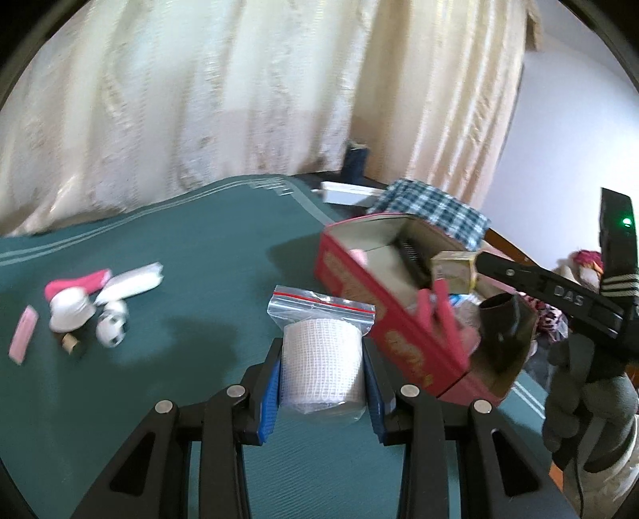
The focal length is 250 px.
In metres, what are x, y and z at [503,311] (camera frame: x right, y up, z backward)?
(0.191, -0.033, -0.207)

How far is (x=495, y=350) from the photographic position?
21.5 centimetres

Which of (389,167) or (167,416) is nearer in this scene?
(167,416)

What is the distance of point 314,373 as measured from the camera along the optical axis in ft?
0.310

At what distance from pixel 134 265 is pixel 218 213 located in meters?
0.159

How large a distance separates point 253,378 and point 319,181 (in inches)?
20.47

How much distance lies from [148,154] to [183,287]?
0.243 metres

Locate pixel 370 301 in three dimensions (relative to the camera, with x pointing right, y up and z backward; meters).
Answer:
(0.043, -0.019, -0.218)

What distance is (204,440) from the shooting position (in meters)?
0.052

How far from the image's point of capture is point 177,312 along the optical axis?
8.54 inches

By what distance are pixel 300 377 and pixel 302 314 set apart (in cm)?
3.5

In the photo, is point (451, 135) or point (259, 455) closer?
point (259, 455)

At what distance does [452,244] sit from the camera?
309 mm

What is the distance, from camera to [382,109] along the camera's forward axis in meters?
0.497

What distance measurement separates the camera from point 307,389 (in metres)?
0.090

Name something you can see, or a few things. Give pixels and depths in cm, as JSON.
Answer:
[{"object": "bagged white gauze roll", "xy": [321, 359], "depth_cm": 9.9}]

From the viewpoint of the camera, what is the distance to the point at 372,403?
8.4 cm

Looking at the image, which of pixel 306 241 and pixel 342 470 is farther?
pixel 306 241
